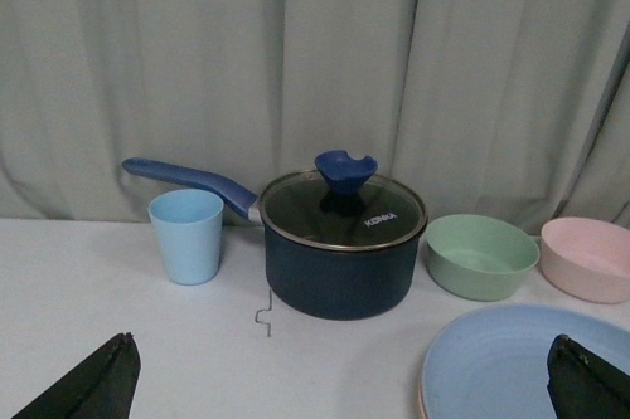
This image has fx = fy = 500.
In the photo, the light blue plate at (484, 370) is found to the right of the gripper.
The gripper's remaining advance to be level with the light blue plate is 9 inches.
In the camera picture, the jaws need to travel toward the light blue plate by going down.
